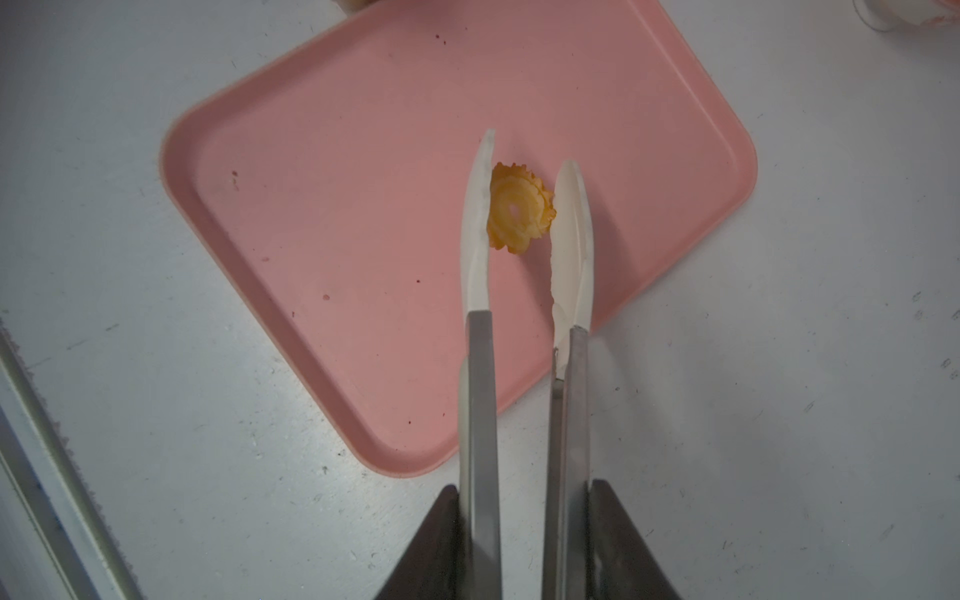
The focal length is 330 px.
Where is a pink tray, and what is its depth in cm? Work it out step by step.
Pixel: (315, 167)
Edges: (262, 324), (675, 29)
Size in pixels = √((675 − 262)² + (324 − 29)²) = 508 px
Real size ≈ 32.5 cm
Depth = focal length × real size / size in pixels = 330 × 32.5 / 508 = 21.1 cm
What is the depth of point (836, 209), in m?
0.260
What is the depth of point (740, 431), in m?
0.222
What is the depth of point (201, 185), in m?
0.190
